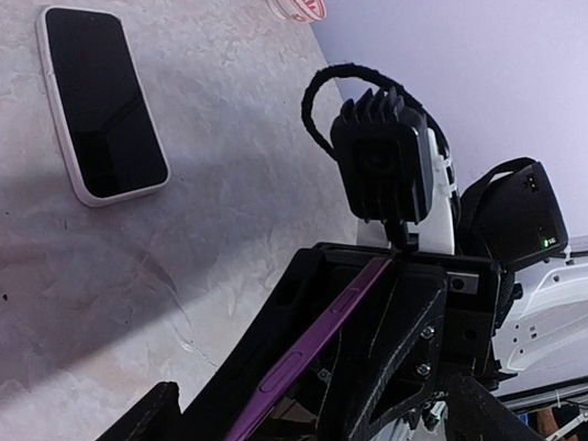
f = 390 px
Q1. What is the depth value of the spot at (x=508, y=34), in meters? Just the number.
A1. 0.567

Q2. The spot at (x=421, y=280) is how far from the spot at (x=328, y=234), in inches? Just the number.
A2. 11.9

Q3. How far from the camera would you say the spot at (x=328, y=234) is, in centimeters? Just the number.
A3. 45.9

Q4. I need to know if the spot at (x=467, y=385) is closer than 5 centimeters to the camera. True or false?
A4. false

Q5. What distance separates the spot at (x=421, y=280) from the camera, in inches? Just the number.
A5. 6.2

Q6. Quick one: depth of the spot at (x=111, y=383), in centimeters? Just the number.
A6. 19.2

